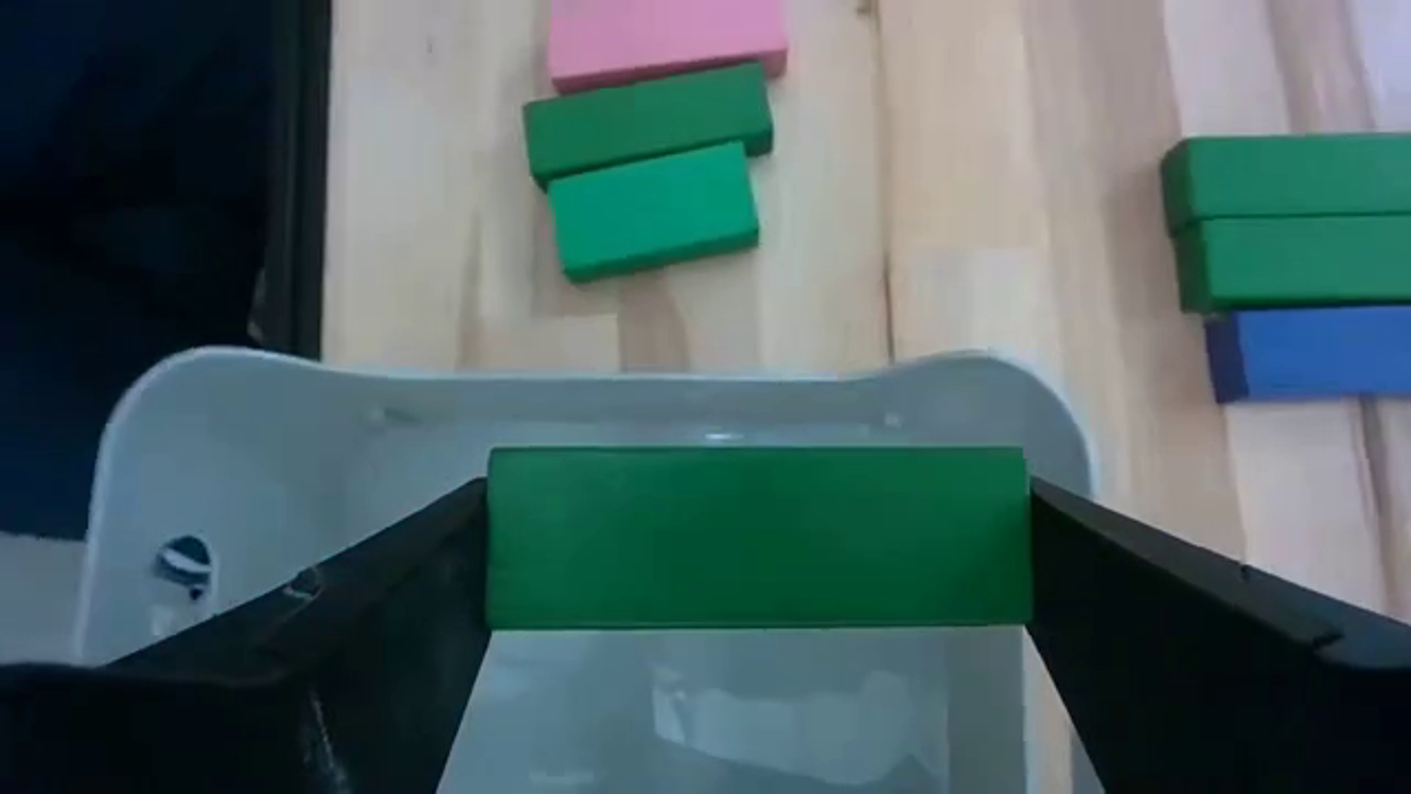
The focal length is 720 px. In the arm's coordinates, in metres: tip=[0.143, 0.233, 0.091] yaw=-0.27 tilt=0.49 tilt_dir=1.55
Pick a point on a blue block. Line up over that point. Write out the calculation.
Blue block: pixel (1290, 353)
Spot straight below the gripper: (770, 514)
Gap right in the image: about 0.138 m
Gap up in the image: about 0.039 m
Image right, in the arm's axes = (cos(yaw), sin(yaw)) = (cos(-0.27), sin(-0.27)) = (0.964, -0.267)
Image up, in the arm's axes = (-sin(yaw), cos(yaw)) = (0.267, 0.964)
Move = gap right * image right + gap up * image up = 0.138 * (0.964, -0.267) + 0.039 * (0.267, 0.964) = (0.143, 0.001) m
New position = tip + move = (0.143, 0.233) + (0.143, 0.001) = (0.286, 0.234) m
Length of the move = sqrt(0.143^2 + 0.001^2) = 0.143 m
Lined up before the move (within 0.02 m)? 0.143 >= 0.02, so no
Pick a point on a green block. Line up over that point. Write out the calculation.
Green block: pixel (702, 537)
Spot straight below the gripper: (770, 514)
Gap right in the image: about -0.009 m
Gap up in the image: about -0.001 m
Image right, in the arm's axes = (cos(yaw), sin(yaw)) = (cos(-0.27), sin(-0.27)) = (0.964, -0.267)
Image up, in the arm's axes = (-sin(yaw), cos(yaw)) = (0.267, 0.964)
Move = gap right * image right + gap up * image up = -0.009 * (0.964, -0.267) + (-0.001) * (0.267, 0.964) = (-0.009, 0.001) m
New position = tip + move = (0.143, 0.233) + (-0.009, 0.001) = (0.134, 0.234) m
Length of the move = sqrt((-0.009)^2 + 0.001^2) = 0.009 m
Lined up before the move (within 0.02 m)? 0.009 < 0.02, so yes
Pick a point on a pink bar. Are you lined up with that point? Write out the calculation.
Pink bar: pixel (620, 40)
Spot straight below the gripper: (770, 514)
Gap right in the image: about -0.049 m
Gap up in the image: about 0.140 m
Image right, in the arm's axes = (cos(yaw), sin(yaw)) = (cos(-0.27), sin(-0.27)) = (0.964, -0.267)
Image up, in the arm's axes = (-sin(yaw), cos(yaw)) = (0.267, 0.964)
Move = gap right * image right + gap up * image up = -0.049 * (0.964, -0.267) + 0.140 * (0.267, 0.964) = (-0.010, 0.148) m
New position = tip + move = (0.143, 0.233) + (-0.010, 0.148) = (0.133, 0.381) m
Length of the move = sqrt((-0.010)^2 + 0.148^2) = 0.148 m
Lined up (within 0.02 m)? 0.148 >= 0.02, so no
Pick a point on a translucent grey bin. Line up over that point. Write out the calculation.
Translucent grey bin: pixel (272, 453)
Spot straight below the gripper: (770, 514)
Gap right in the image: about -0.118 m
Gap up in the image: about 0.011 m
Image right, in the arm's axes = (cos(yaw), sin(yaw)) = (cos(-0.27), sin(-0.27)) = (0.964, -0.267)
Image up, in the arm's axes = (-sin(yaw), cos(yaw)) = (0.267, 0.964)
Move = gap right * image right + gap up * image up = -0.118 * (0.964, -0.267) + 0.011 * (0.267, 0.964) = (-0.111, 0.042) m
New position = tip + move = (0.143, 0.233) + (-0.111, 0.042) = (0.032, 0.275) m
Length of the move = sqrt((-0.111)^2 + 0.042^2) = 0.119 m
Lined up before the move (within 0.02 m)? 0.119 >= 0.02, so no
